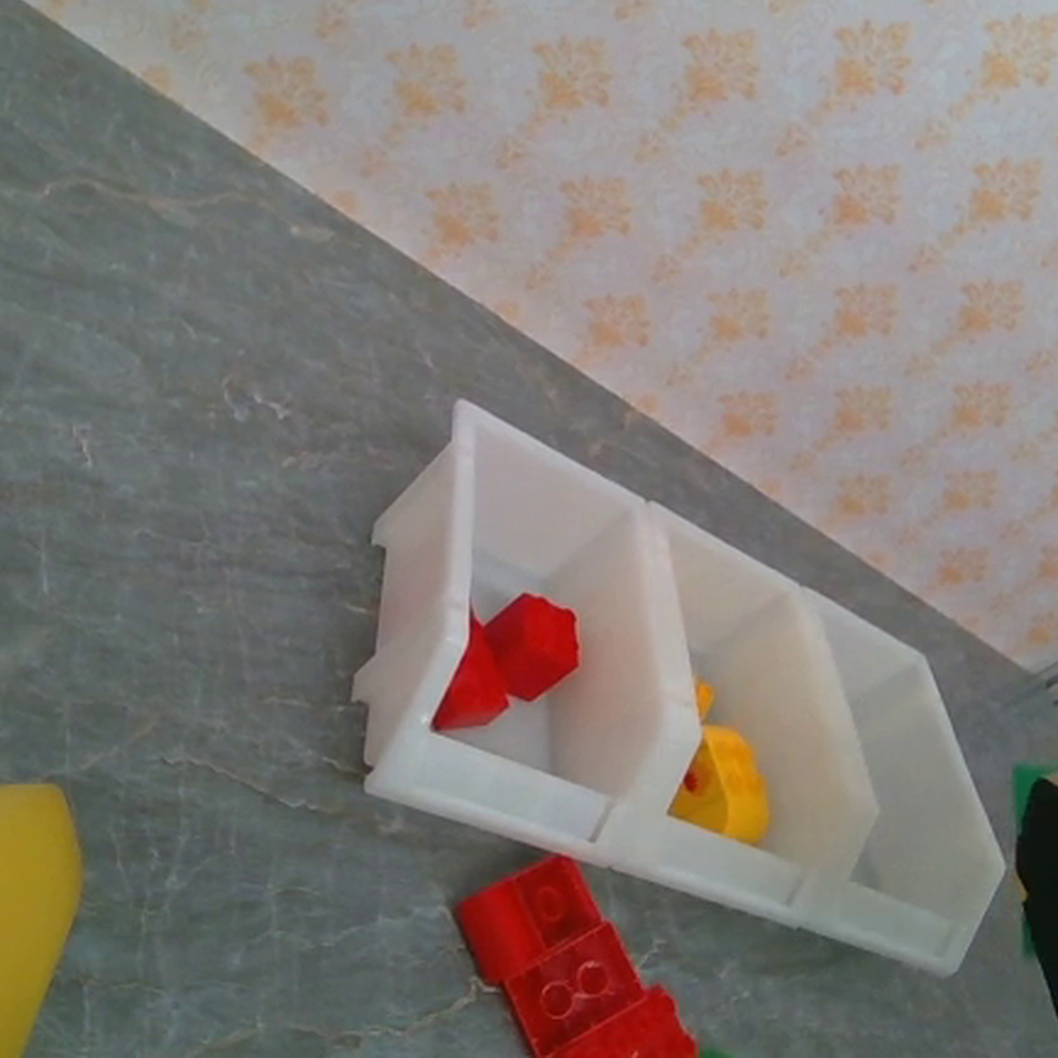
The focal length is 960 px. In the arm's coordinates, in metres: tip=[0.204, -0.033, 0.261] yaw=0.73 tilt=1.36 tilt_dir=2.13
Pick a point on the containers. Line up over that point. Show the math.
Containers: at (494, 778)
Where the gripper would land: below the picture
Offset right in the picture ≈ 0.141 m
Offset up in the picture ≈ 0.159 m
Picture right, in the arm's axes = (cos(yaw), sin(yaw)) = (cos(0.73), sin(0.73)) = (0.745, 0.667)
Picture up, in the arm's axes = (-sin(yaw), cos(yaw)) = (-0.667, 0.745)
Move = offset right × picture right + offset up × picture up = 0.141 × (0.745, 0.667) + 0.159 × (-0.667, 0.745) = (-0.001, 0.213) m
New position = tip + move = (0.204, -0.033) + (-0.001, 0.213) = (0.203, 0.180) m
Distance to move = √((-0.001)² + 0.213²) = 0.213 m
Lined up already (within 0.02 m)? 0.213 ≥ 0.02, so no
